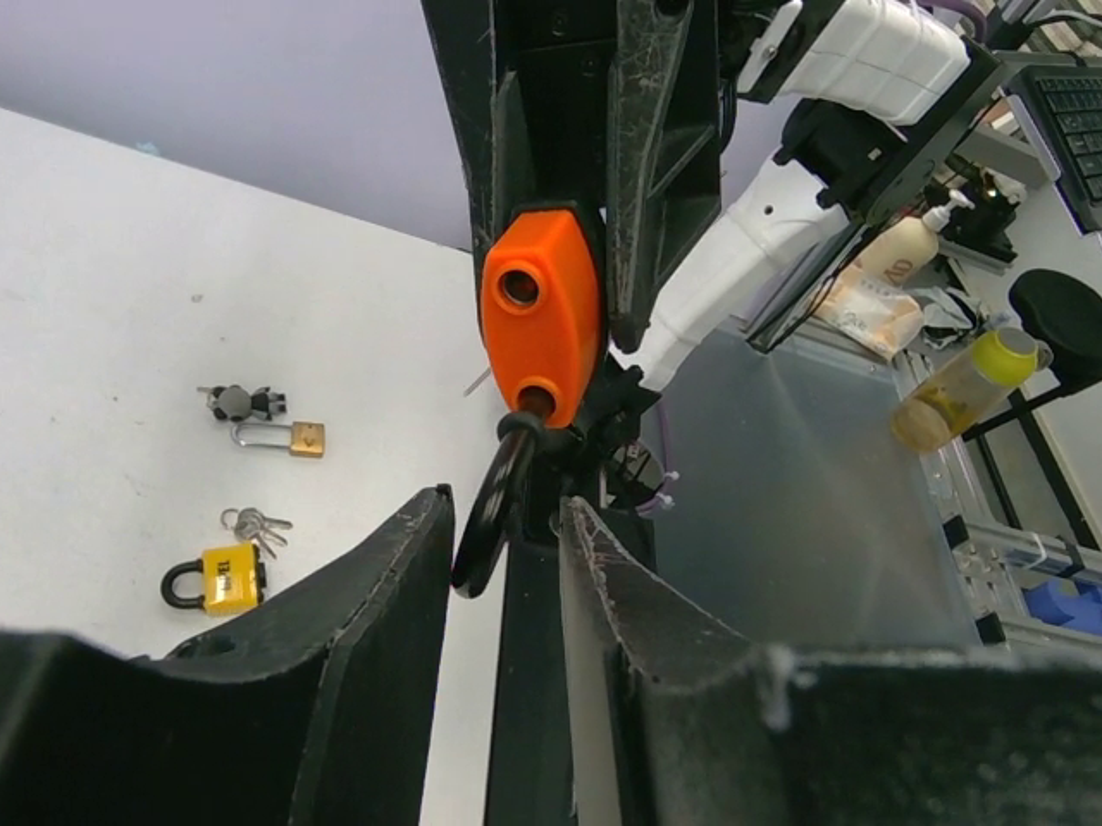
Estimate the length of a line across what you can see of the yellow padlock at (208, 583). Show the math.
Physical span ~ 7.0 cm
Edges: (162, 593), (265, 572)
Span in pixels = sqrt((265 - 162)**2 + (593 - 572)**2) = 105 px
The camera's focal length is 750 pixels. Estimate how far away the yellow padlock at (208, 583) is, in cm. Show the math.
Distance from the camera = focal length * physical span / span in pixels = 750 * 7.0 / 105 = 50.0 cm
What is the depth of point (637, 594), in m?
0.093
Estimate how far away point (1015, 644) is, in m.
0.756
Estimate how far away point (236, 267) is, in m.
0.720
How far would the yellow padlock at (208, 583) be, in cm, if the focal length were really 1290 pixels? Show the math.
Distance from the camera = focal length * physical span / span in pixels = 1290 * 7.0 / 105 = 86.0 cm
